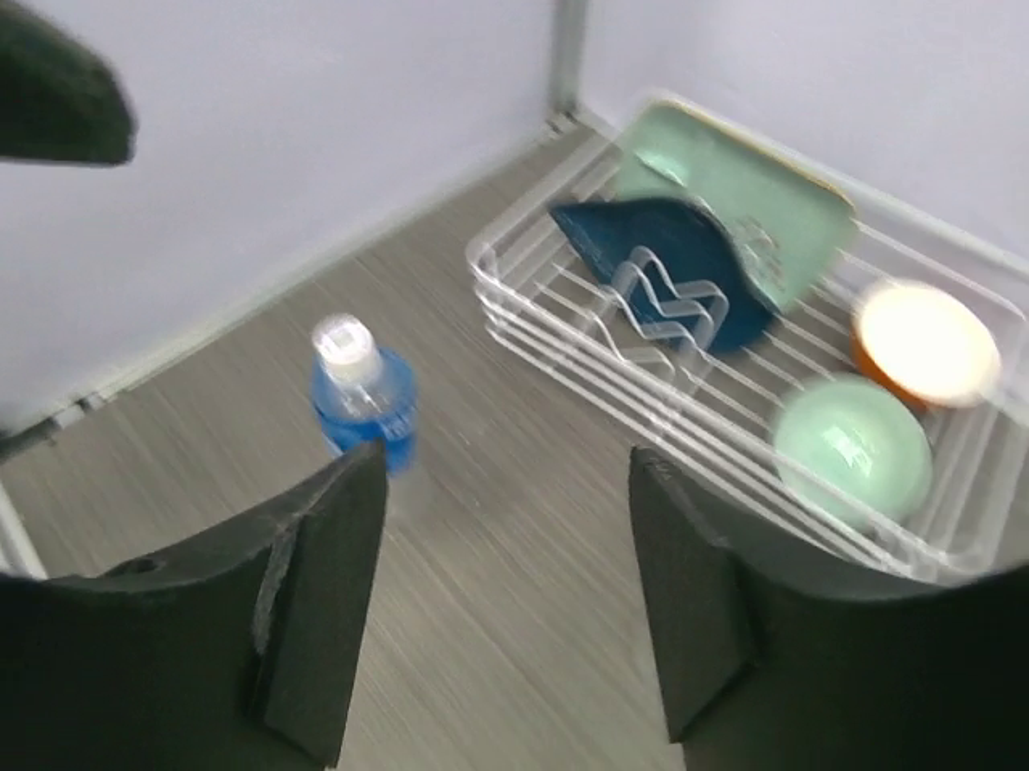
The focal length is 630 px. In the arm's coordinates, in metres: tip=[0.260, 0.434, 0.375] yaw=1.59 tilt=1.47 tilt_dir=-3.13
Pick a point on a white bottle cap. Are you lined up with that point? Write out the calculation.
White bottle cap: at (344, 344)
Going straight down, the gripper lands at: (508, 689)
Offset right in the picture ~ -0.090 m
Offset up in the picture ~ 0.142 m
Picture right, in the arm's axes = (cos(yaw), sin(yaw)) = (cos(1.59), sin(1.59)) = (-0.019, 1.000)
Picture up, in the arm's axes = (-sin(yaw), cos(yaw)) = (-1.000, -0.019)
Move = offset right * picture right + offset up * picture up = -0.090 * (-0.019, 1.000) + 0.142 * (-1.000, -0.019) = (-0.140, -0.093) m
Goal = tip + move = (0.260, 0.434) + (-0.140, -0.093) = (0.120, 0.341) m
Distance to move = sqrt((-0.140)**2 + (-0.093)**2) = 0.168 m
Lined up (within 0.02 m)? 0.168 >= 0.02, so no
